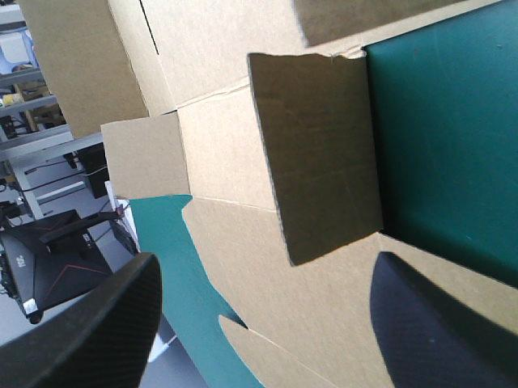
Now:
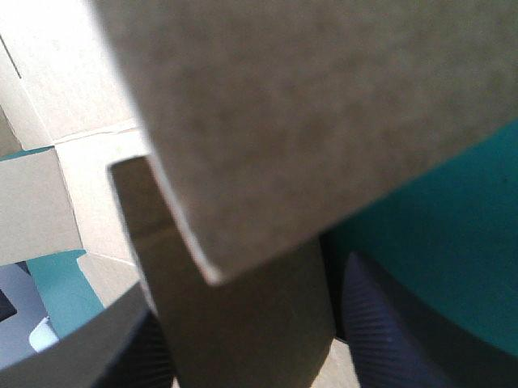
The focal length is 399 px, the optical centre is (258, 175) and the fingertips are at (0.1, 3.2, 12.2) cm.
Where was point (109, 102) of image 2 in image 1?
[226, 67]
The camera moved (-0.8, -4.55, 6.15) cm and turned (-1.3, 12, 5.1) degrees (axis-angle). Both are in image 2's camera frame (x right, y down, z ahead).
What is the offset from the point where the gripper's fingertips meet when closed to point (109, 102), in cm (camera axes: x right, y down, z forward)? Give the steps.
Match in image 1: (226, 67)
Lens distortion: small
Without the rotation = (226, 67) rotated by (1.3, -12, -5.1) degrees = (128, 60)
Shift in y = 60 − 102 = -42 px
Pixels from centre = 60 − 175 = -115 px
Depth = (focal length × move down − pixels from centre × move ahead) ÷ shift = (399 × (-4.55) − (-115) × 6.15) ÷ (-42) = (-1815.45 − (-707.25)) ÷ (-42) = -1108.2 ÷ (-42) = 26.4 cm
Right of the camera ≈ -9.7 cm
Down from the camera ≈ -4.8 cm
From the fingertips = (right, down, depth) − fingertips = (-9.7, -4.8, 26.4) − (0.1, 3.2, 12.2) = (-9.8, -8.0, 14.2) cm
Between the fingers? no
